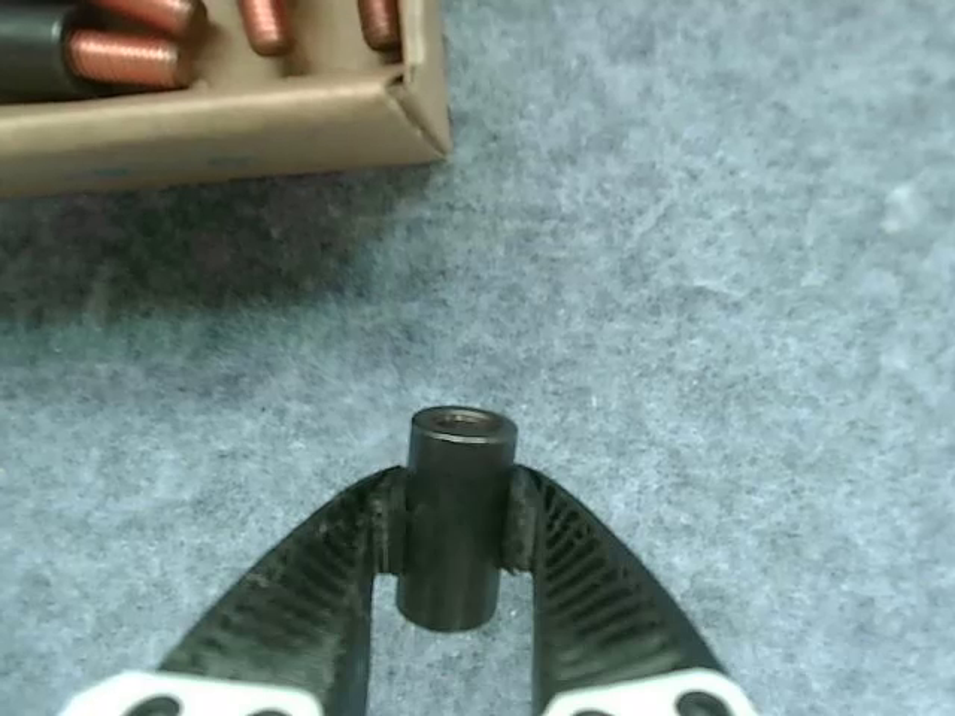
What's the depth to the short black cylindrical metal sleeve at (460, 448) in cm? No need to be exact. around 11 centimeters
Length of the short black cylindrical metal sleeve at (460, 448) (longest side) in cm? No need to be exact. around 4 centimeters
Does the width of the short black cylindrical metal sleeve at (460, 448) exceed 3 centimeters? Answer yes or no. no
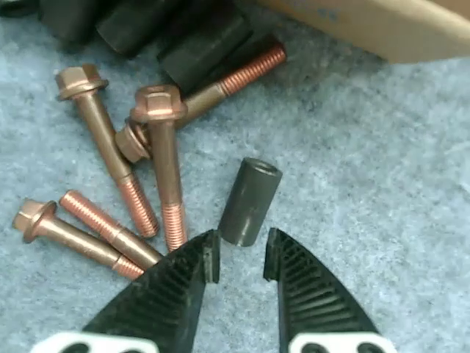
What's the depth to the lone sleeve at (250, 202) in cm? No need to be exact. around 13 centimeters
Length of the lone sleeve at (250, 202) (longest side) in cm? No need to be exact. around 4 centimeters
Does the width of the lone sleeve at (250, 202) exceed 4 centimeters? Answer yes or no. no
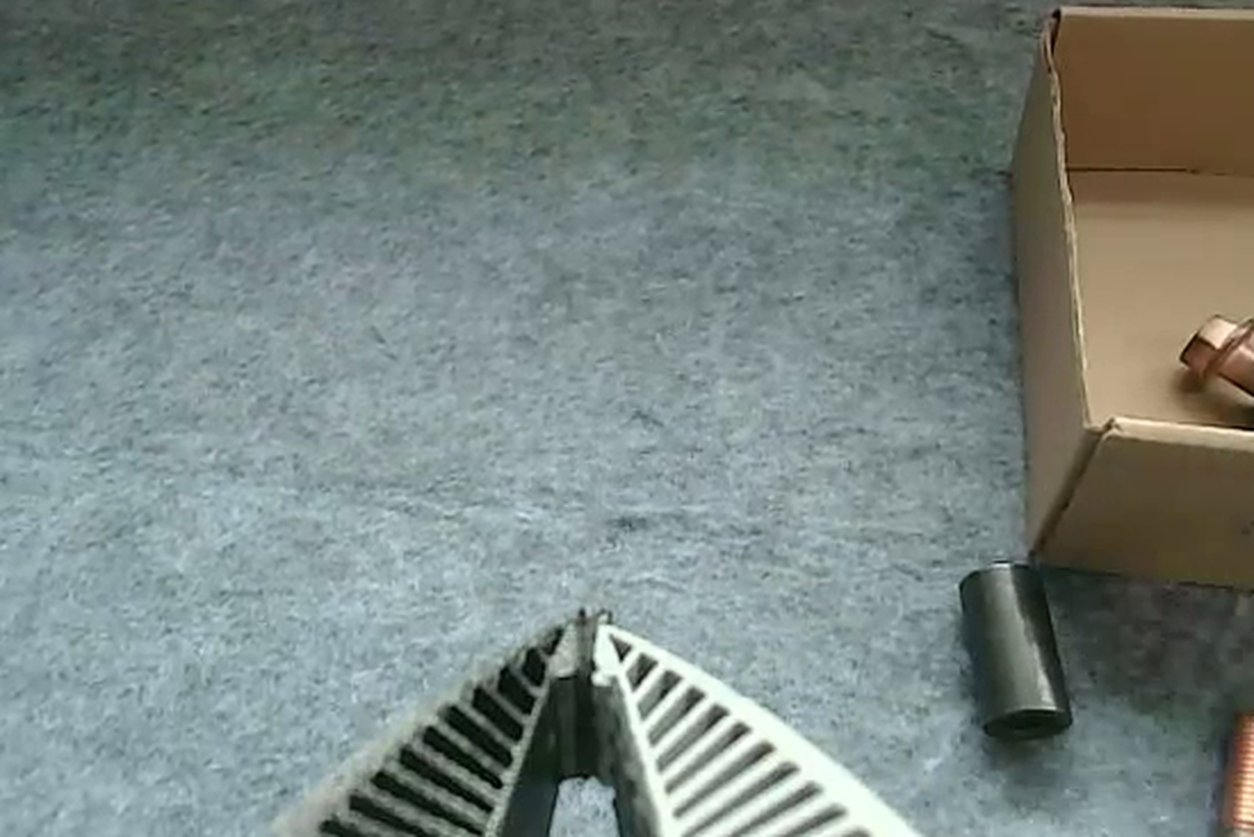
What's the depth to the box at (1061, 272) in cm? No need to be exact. around 23 centimeters
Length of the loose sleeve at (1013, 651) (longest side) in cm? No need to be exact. around 4 centimeters
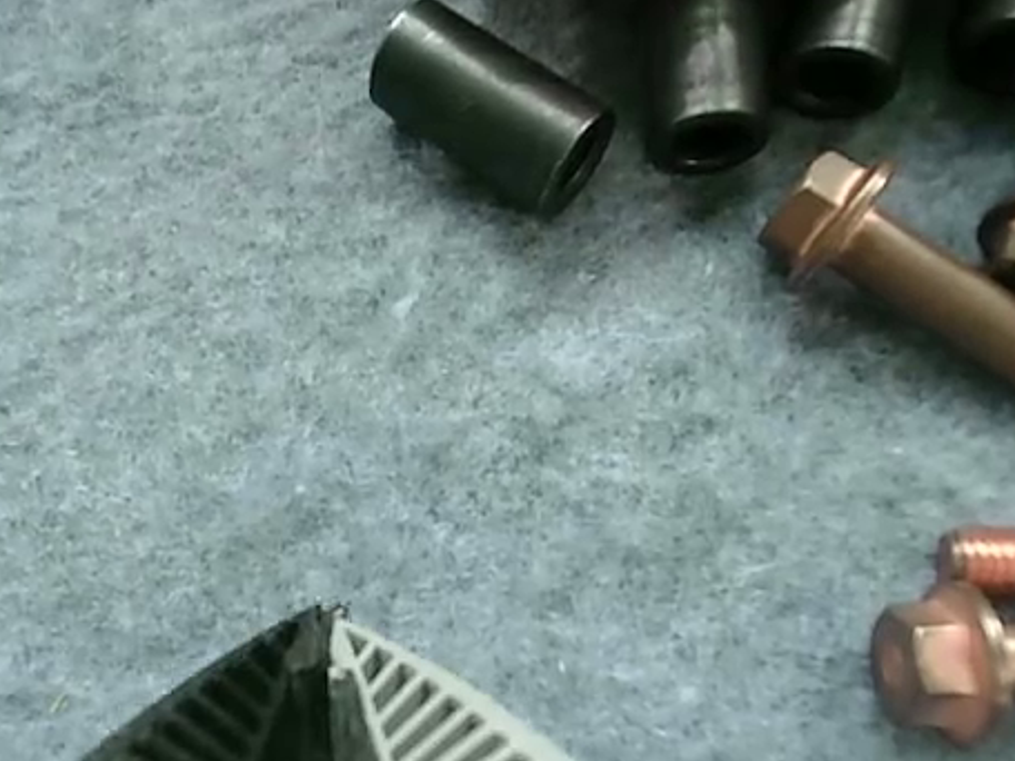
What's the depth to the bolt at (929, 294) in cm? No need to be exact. around 14 centimeters
